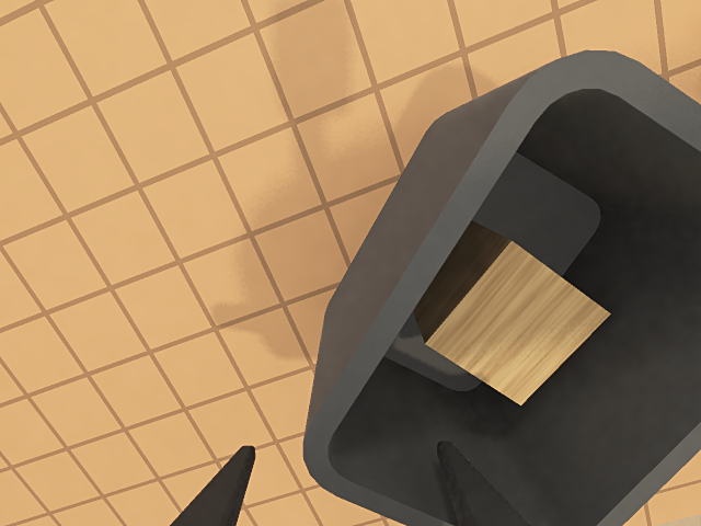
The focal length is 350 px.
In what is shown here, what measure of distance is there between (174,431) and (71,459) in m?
0.069

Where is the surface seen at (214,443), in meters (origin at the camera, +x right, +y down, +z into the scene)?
(-0.081, 0.107, 0.208)

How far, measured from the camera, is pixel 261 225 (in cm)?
17.1

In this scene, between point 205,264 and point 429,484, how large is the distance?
137 mm

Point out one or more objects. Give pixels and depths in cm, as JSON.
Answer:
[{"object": "bin", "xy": [587, 224], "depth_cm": 16.7}, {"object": "block", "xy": [504, 313], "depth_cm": 12.8}]

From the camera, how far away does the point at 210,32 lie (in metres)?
0.147

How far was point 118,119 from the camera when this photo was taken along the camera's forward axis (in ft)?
0.516

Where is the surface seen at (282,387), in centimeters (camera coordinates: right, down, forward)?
(-3.8, 7.0, 19.7)

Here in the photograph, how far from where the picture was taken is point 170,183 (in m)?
0.165

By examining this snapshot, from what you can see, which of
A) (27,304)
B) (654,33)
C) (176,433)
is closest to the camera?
(654,33)

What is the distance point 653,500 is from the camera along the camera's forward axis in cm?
22.0

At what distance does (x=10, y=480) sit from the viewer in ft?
0.710

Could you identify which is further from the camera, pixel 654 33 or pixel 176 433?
pixel 176 433

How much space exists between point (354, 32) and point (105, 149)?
0.123 metres

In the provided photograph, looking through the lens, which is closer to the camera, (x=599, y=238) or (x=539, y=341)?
(x=539, y=341)

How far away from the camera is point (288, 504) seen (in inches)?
8.73

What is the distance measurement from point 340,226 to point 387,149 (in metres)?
0.042

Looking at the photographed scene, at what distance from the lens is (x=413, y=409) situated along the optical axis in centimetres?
15.6
